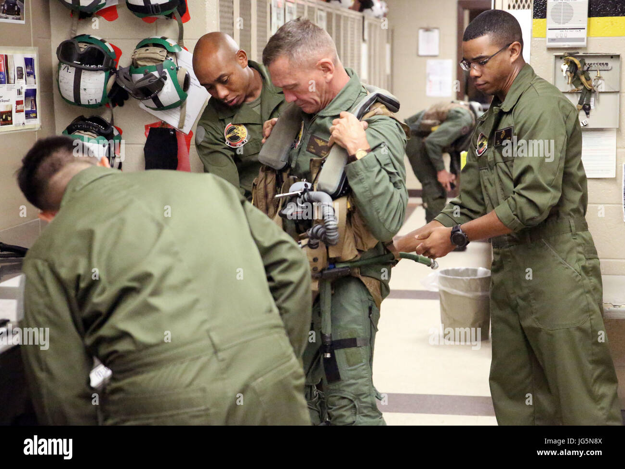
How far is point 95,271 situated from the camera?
1.34 m

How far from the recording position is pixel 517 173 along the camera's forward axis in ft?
7.86

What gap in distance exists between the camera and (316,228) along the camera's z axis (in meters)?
2.04

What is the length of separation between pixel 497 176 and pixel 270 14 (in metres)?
2.39

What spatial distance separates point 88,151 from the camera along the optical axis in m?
3.03

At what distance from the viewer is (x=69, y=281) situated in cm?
134

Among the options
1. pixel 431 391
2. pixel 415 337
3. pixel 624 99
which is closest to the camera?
pixel 624 99

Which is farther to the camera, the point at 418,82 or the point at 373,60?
the point at 418,82

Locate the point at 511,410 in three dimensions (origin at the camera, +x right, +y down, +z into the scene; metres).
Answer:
(0.80, 0.71, 2.76)

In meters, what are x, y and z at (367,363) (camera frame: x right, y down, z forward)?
(0.18, 0.41, 2.17)

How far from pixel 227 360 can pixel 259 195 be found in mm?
1094

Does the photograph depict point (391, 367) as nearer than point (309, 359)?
No

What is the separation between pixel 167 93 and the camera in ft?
10.5

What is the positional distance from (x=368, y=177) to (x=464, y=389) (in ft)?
6.48

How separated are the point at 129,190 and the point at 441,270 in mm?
3385

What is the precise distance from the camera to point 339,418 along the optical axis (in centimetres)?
214

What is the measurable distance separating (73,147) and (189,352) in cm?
60

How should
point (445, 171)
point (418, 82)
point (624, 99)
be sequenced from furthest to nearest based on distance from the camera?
1. point (418, 82)
2. point (445, 171)
3. point (624, 99)

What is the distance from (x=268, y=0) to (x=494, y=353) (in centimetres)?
272

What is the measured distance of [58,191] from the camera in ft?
4.95

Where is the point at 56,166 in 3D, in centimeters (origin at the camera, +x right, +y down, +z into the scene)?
(-56, -15, 151)

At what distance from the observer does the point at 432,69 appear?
9.95 metres

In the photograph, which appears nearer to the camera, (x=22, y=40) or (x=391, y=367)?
(x=22, y=40)
